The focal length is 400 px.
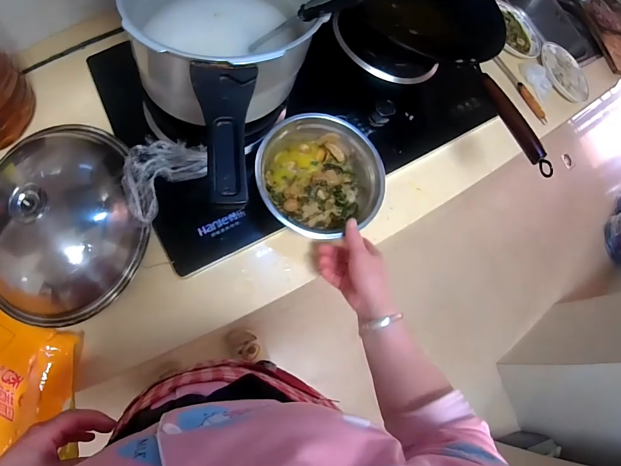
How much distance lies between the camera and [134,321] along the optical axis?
1.712 feet

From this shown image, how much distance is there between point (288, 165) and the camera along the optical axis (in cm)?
60.9

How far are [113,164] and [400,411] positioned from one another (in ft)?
1.689

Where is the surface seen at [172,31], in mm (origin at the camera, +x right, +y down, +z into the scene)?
(-189, -285, 483)

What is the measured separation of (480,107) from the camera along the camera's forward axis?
76.5 cm

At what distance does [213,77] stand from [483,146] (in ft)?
2.031

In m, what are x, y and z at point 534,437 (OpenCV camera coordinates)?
(1.004, 0.885, 1.356)

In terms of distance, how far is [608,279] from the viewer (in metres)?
1.923

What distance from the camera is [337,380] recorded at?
4.702ft

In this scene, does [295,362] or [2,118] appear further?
[295,362]

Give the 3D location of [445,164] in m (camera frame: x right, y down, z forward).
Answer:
(0.261, -0.125, 0.719)

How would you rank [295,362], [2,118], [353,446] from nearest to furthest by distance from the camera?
[353,446]
[2,118]
[295,362]

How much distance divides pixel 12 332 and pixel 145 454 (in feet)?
1.201

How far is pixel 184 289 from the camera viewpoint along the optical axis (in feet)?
1.799

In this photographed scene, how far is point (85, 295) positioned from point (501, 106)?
69.4 cm

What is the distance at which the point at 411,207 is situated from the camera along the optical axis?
2.199 ft

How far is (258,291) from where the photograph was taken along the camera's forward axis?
57.8 centimetres

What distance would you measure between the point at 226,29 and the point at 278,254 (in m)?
0.345

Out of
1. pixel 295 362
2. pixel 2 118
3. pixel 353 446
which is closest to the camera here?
pixel 353 446

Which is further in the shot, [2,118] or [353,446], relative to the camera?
[2,118]

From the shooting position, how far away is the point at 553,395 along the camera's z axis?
4.311ft

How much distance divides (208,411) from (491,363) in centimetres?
148.9
